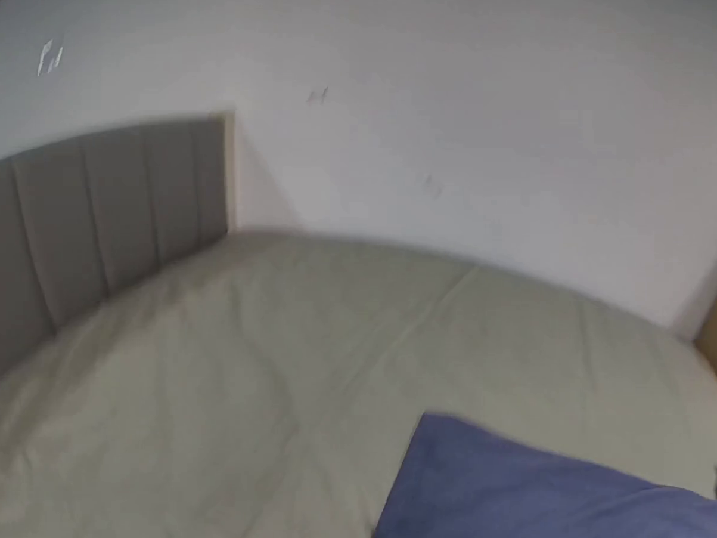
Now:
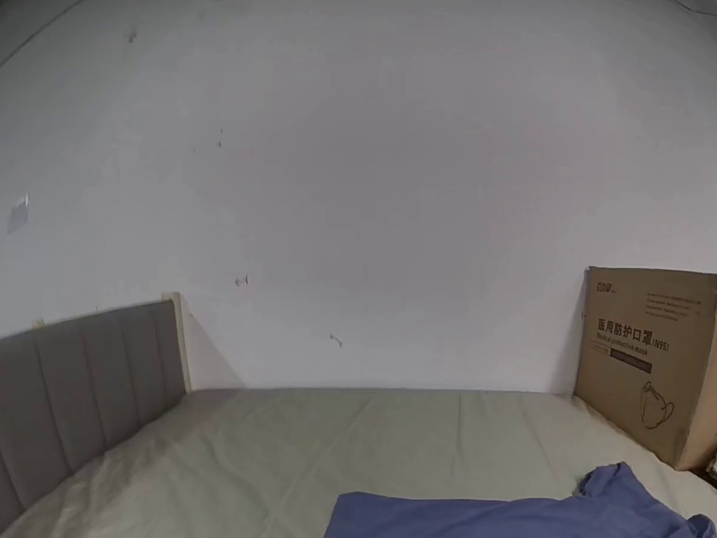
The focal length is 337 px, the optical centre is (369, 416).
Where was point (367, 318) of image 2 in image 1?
[479, 169]
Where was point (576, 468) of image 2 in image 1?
[716, 457]
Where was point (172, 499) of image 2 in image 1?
[158, 379]
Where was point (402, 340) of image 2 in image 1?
[519, 208]
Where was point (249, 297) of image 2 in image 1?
[323, 120]
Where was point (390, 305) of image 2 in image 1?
[513, 160]
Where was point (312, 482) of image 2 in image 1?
[380, 380]
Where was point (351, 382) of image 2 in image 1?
[442, 246]
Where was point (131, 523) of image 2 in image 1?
[92, 415]
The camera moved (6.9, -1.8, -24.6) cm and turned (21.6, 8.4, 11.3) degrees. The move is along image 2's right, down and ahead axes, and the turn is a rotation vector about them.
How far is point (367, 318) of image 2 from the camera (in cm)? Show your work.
Same point in image 1: (479, 169)
Lens distortion: too large to triangulate
Estimated depth ≈ 111.4 cm
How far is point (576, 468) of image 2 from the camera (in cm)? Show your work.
Same point in image 1: (716, 457)
Lens distortion: too large to triangulate
Estimated depth ≈ 65.1 cm
